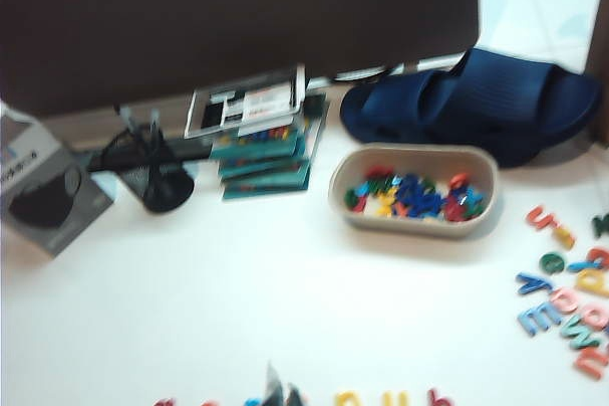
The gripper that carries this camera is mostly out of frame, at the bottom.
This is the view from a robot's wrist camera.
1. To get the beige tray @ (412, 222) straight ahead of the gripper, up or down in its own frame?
down
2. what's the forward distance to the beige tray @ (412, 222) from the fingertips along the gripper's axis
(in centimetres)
35.8cm
